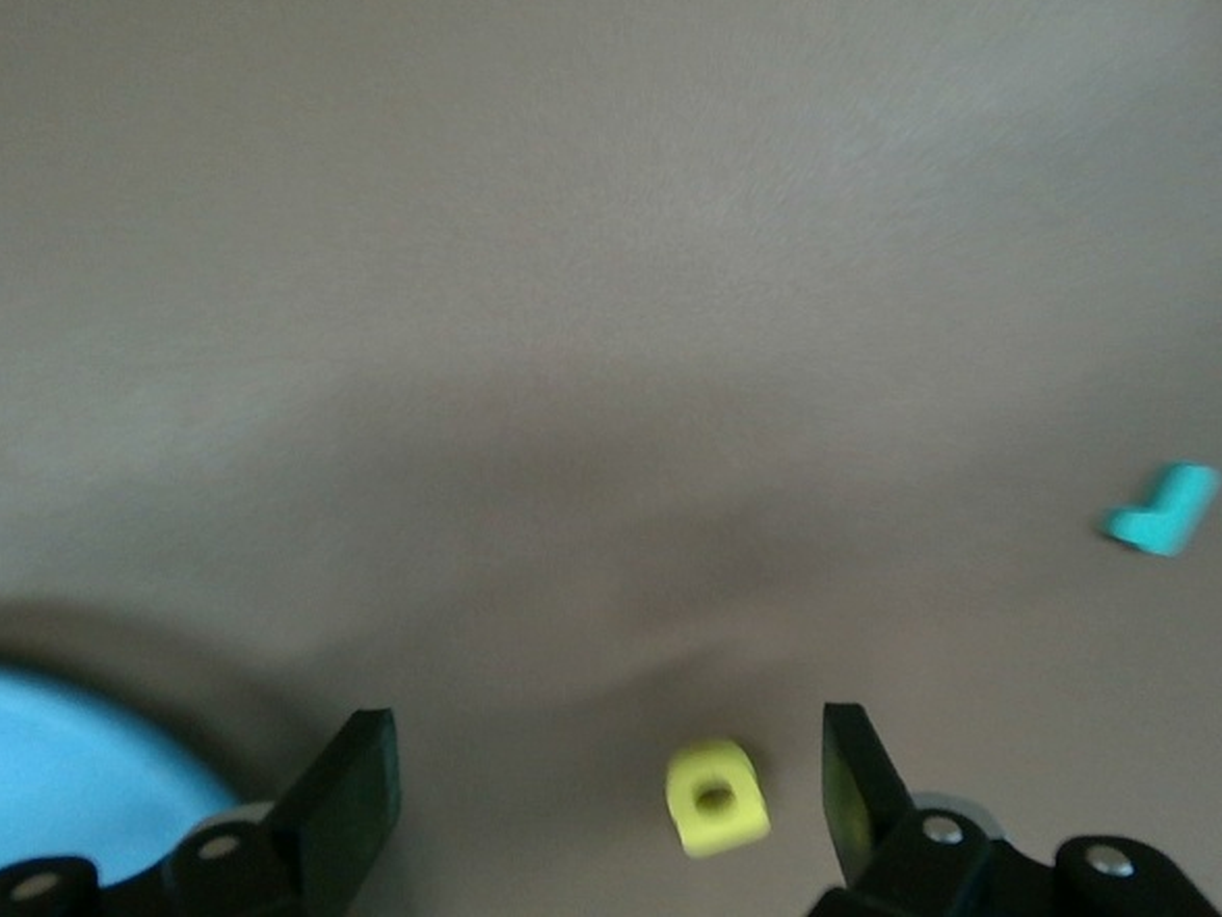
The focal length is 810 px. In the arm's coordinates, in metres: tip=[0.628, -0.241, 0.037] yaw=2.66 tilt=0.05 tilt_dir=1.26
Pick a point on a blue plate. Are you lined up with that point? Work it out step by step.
Blue plate: at (75, 780)
Spot straight below the gripper: (622, 636)
Offset right in the picture ≈ -0.142 m
Offset up in the picture ≈ -0.031 m
Picture right, in the arm's axes = (cos(yaw), sin(yaw)) = (cos(2.66), sin(2.66)) = (-0.886, 0.463)
Picture up, in the arm's axes = (-sin(yaw), cos(yaw)) = (-0.463, -0.886)
Move = offset right · picture right + offset up · picture up = -0.142 · (-0.886, 0.463) + (-0.031) · (-0.463, -0.886) = (0.140, -0.038) m
Target = tip + move = (0.628, -0.241) + (0.140, -0.038) = (0.768, -0.279) m
Distance to move = √(0.140² + (-0.038)²) = 0.145 m
Lined up (within 0.02 m)? 0.145 ≥ 0.02, so no
